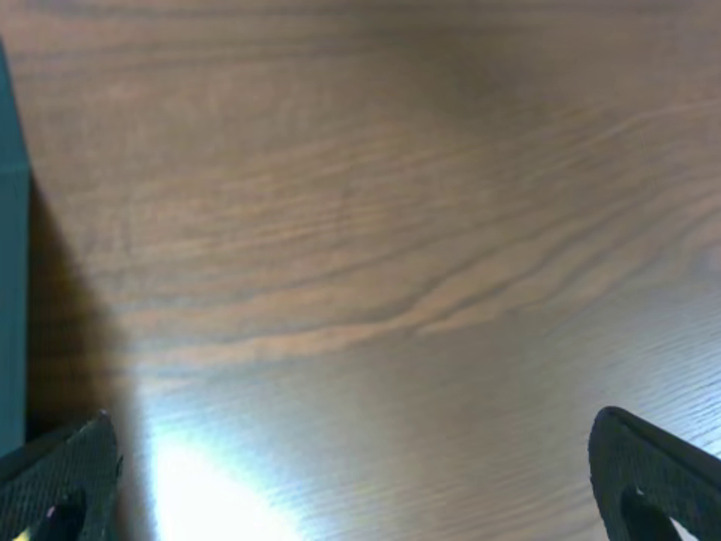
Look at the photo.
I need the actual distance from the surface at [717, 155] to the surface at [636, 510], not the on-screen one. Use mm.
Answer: 386
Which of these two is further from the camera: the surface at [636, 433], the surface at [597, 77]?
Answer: surface at [597, 77]
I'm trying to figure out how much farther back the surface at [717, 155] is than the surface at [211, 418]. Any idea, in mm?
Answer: 64
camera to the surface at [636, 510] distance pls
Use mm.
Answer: 80
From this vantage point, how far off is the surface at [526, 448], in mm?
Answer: 345
